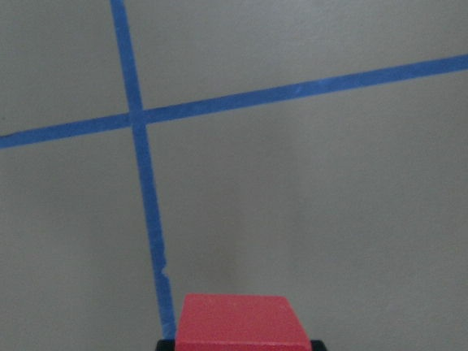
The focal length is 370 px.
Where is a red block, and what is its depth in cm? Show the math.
Location: (218, 322)
Opposite edges: (179, 322), (299, 322)
Apparent span = 299 − 179 = 120 px
Real span ≈ 4.8 cm
Depth = focal length × real span ÷ apparent span = 370 × 4.8 ÷ 120 = 14.8 cm
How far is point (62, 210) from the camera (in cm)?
25.5
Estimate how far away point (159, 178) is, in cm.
25.0
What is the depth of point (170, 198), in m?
0.248
